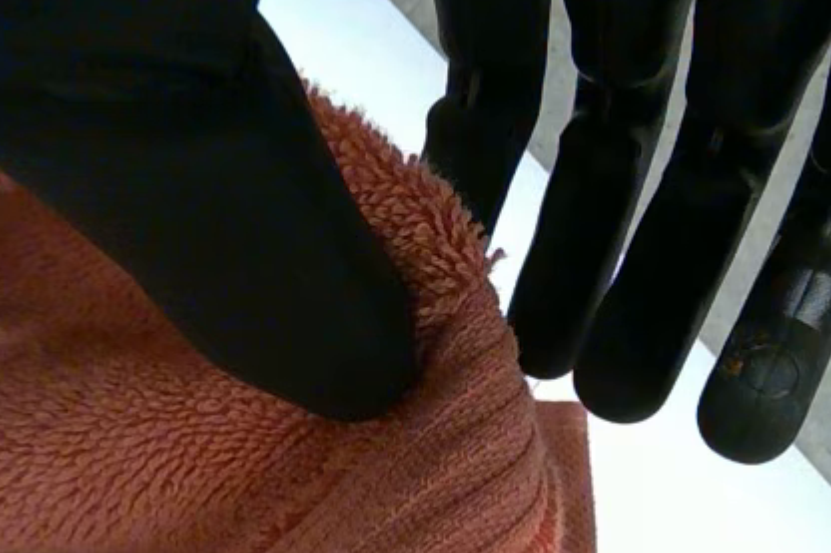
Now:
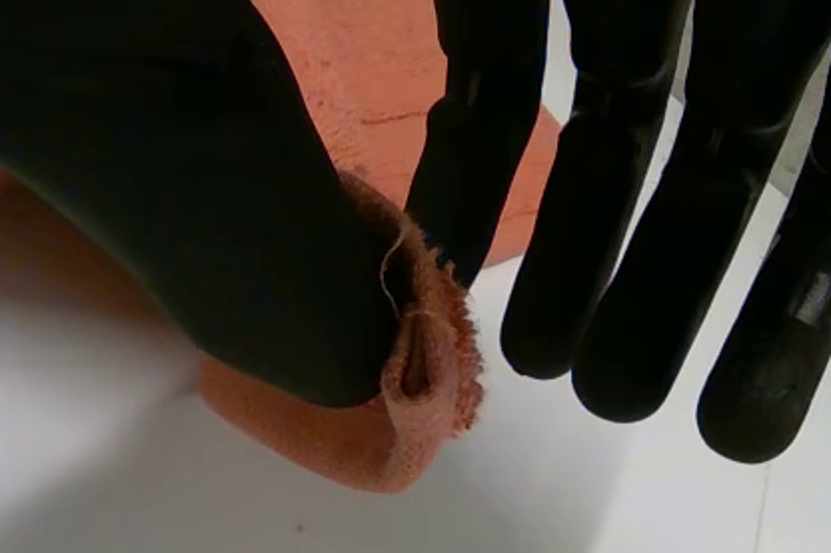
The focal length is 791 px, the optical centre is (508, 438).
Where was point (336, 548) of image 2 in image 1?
out of view
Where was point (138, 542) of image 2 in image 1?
out of view
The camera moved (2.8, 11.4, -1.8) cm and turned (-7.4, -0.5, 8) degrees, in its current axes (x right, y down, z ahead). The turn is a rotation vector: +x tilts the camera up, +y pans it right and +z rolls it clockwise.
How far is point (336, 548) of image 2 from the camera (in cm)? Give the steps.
Match in image 1: out of view, so can't triangulate
Depth by eye: about 17.8 cm
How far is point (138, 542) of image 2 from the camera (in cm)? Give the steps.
Match in image 1: out of view, so can't triangulate
Depth by eye: about 15.2 cm
